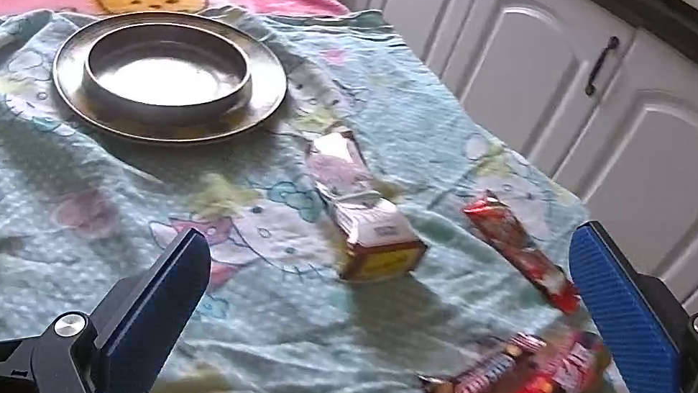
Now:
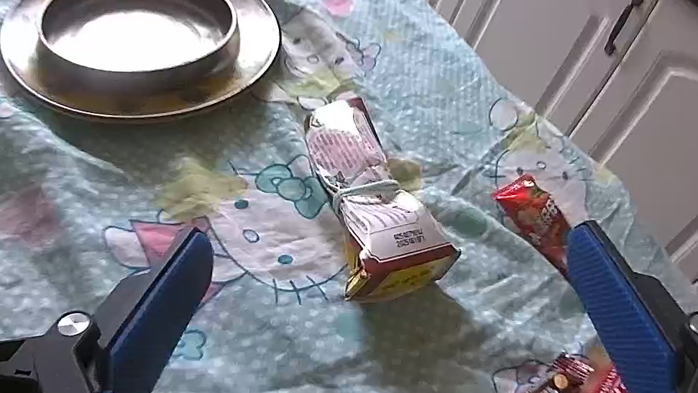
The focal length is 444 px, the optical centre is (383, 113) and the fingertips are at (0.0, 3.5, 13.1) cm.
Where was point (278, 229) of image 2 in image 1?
[285, 229]
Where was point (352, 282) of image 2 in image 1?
[342, 264]
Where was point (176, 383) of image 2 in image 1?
[204, 333]
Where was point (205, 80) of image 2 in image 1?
[225, 115]
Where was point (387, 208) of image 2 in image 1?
[370, 211]
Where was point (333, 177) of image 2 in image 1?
[328, 190]
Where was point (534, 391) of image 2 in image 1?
[491, 356]
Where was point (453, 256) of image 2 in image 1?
[422, 249]
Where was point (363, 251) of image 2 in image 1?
[350, 238]
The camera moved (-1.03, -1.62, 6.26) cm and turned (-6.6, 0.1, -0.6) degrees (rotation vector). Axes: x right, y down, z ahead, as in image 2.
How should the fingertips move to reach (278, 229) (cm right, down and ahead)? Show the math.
Same point in image 1: (285, 229)
Lens distortion: small
Corrected for the turn = (285, 229) rotated by (6.6, -0.1, 0.6) degrees = (286, 175)
Disparity in y = 175 − 229 = -54 px
Pixels from centre = 175 − 113 = 62 px
Depth = (focal length × move down − pixels from centre × move ahead) / disparity = (444 × (-1.62) − 62 × 6.26) / (-54) = (-719.28 − 388.12) / (-54) = -1107.4 / (-54) = 20.5 cm
Right of the camera ≈ -5.1 cm
Down from the camera ≈ 5.6 cm
Offset = (right, down, depth) − fingertips = (-5.1, 5.6, 20.5) − (0.0, 3.5, 13.1) = (-5.1, 2.1, 7.4) cm
Between the fingers? no
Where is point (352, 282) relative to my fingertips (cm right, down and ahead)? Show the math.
Same point in image 1: (342, 264)
Lens distortion: small
Corrected for the turn = (342, 264) rotated by (6.6, -0.1, 0.6) degrees = (341, 208)
Disparity in y = 208 − 282 = -74 px
Pixels from centre = 208 − 113 = 95 px
Depth = (focal length × move down − pixels from centre × move ahead) / disparity = (444 × (-1.62) − 95 × 6.26) / (-74) = (-719.28 − 594.7) / (-74) = -1313.98 / (-74) = 17.8 cm
Right of the camera ≈ -1.3 cm
Down from the camera ≈ 7.1 cm
Offset = (right, down, depth) − fingertips = (-1.3, 7.1, 17.8) − (0.0, 3.5, 13.1) = (-1.3, 3.6, 4.7) cm
Between the fingers? no
